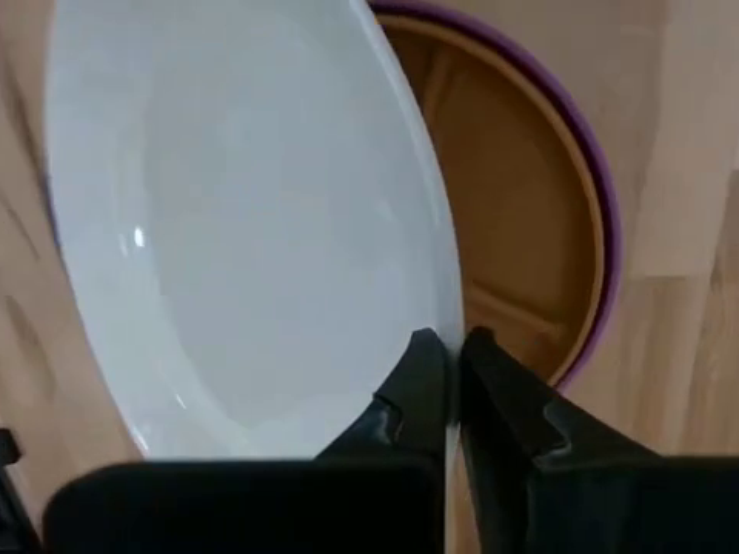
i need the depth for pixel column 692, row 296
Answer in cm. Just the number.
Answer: 25.2
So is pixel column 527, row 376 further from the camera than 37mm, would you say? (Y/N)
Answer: Y
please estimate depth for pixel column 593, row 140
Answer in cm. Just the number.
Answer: 22.7
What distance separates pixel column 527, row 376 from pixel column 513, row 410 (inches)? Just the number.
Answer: 0.5
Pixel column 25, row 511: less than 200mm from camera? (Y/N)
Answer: N
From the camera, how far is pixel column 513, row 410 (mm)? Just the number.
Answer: 70
